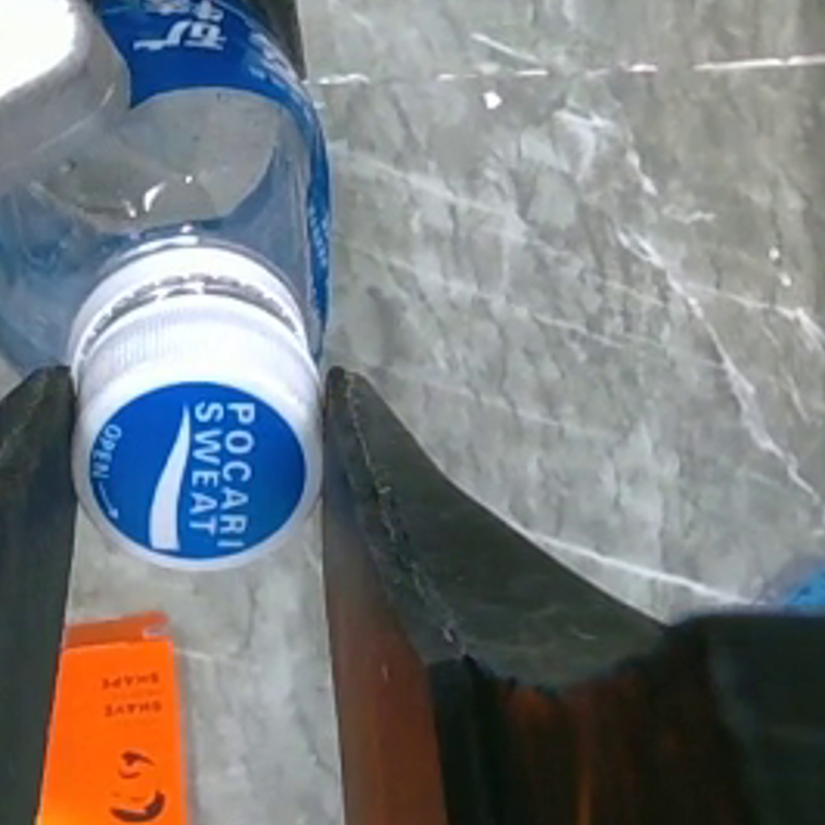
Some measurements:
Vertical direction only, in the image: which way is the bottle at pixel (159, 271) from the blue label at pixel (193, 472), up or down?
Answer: up
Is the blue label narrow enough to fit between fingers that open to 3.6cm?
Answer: yes
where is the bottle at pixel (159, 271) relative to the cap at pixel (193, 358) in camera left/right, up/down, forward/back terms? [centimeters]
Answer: 0.5cm left, then 0.9cm up, then 1.6cm forward
